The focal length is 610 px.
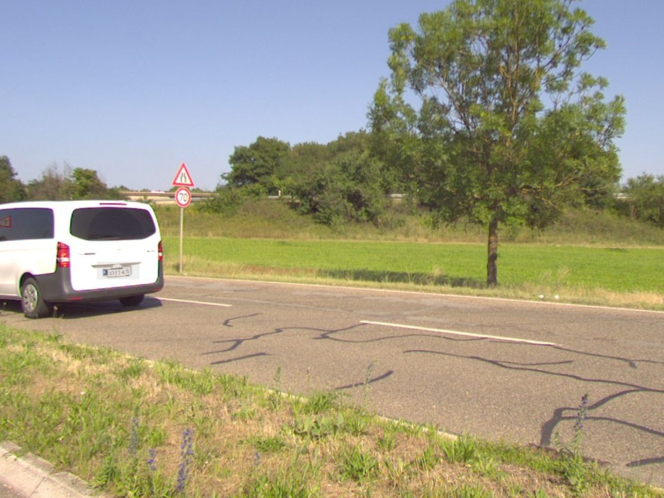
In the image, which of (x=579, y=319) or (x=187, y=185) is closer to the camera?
(x=579, y=319)

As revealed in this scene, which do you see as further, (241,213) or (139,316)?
(241,213)

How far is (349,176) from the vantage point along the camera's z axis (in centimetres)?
6139

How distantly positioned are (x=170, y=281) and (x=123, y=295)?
0.81 metres

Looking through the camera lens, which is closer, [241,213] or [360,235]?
[360,235]

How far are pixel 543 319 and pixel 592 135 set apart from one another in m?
5.68

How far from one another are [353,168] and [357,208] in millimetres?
4235

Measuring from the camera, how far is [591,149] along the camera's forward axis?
12.5m

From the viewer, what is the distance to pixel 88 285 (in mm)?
8999

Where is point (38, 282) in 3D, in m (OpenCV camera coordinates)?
(-4.49, 0.48, 9.79)

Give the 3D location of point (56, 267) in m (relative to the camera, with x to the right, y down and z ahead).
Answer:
(-4.07, 0.26, 9.42)

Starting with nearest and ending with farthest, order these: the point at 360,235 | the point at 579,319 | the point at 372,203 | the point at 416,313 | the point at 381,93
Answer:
the point at 579,319, the point at 416,313, the point at 381,93, the point at 360,235, the point at 372,203

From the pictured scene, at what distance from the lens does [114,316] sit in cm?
1016

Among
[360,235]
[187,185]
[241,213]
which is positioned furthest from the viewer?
[241,213]

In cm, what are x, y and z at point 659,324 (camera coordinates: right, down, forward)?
(442, 100, 794)

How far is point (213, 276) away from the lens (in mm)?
17468

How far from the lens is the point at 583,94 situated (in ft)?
41.9

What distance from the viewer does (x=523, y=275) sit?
22756 mm

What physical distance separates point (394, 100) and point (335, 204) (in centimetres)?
4459

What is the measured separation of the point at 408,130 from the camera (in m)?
14.2

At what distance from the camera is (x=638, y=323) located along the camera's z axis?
26.8 feet

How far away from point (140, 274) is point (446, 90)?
8.62 metres

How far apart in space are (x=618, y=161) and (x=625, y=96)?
5.35 feet
